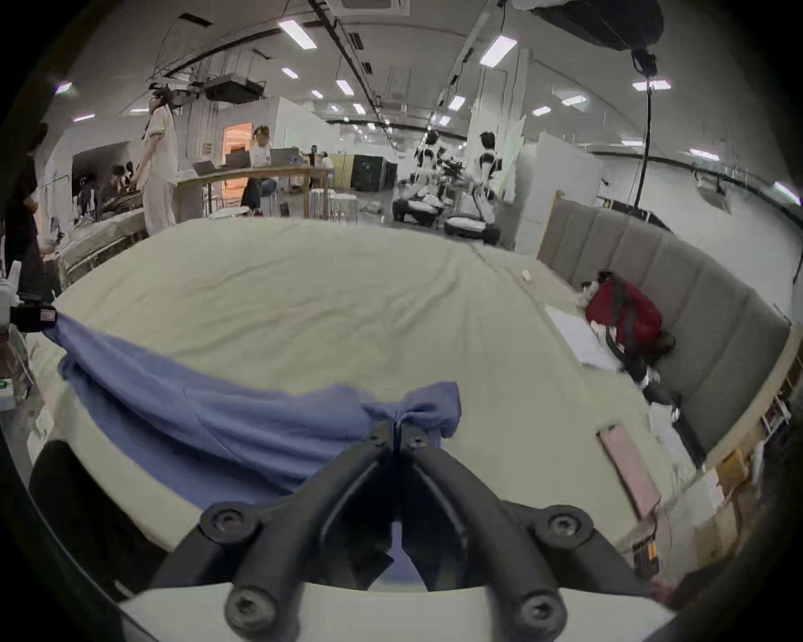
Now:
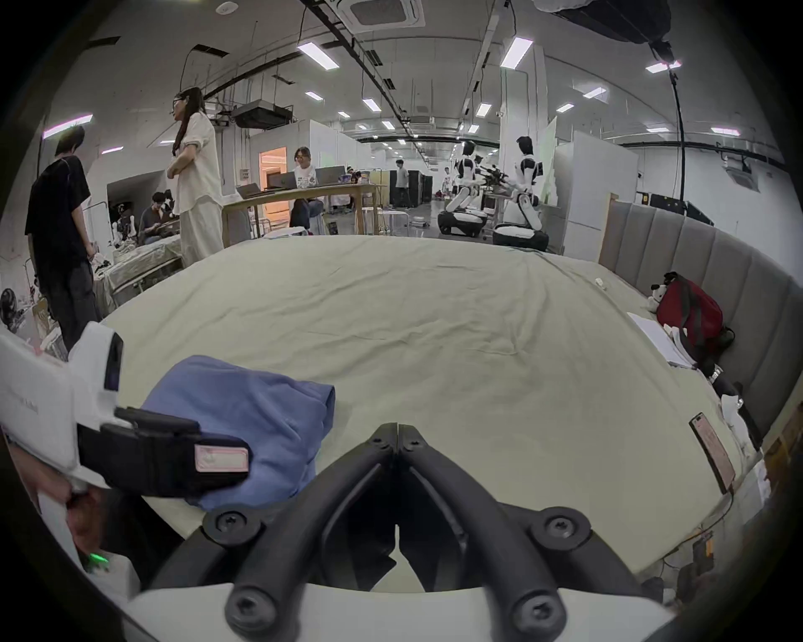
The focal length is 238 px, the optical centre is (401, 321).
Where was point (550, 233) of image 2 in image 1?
[503, 228]
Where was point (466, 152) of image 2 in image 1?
[428, 142]
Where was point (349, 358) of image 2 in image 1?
[226, 334]
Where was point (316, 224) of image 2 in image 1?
[269, 204]
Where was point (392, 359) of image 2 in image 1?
[259, 337]
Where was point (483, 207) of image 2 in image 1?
[442, 197]
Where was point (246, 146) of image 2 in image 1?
[213, 119]
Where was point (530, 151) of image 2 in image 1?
[491, 146]
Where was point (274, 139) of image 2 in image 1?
[242, 114]
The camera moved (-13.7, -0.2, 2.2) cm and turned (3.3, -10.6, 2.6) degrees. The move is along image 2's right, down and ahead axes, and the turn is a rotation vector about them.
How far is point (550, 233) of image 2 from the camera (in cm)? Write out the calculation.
In image 1: (503, 228)
Lens distortion: too large to triangulate
Depth by eye ≈ 287.1 cm
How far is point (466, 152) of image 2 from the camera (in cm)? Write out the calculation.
In image 1: (428, 142)
Lens distortion: too large to triangulate
Depth by eye ≈ 295.0 cm
